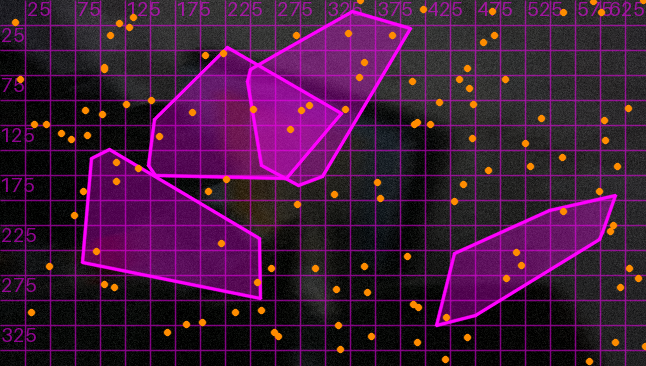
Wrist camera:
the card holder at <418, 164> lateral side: Right.
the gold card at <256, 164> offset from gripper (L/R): Left: 3 cm.
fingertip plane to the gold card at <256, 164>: 4 cm.
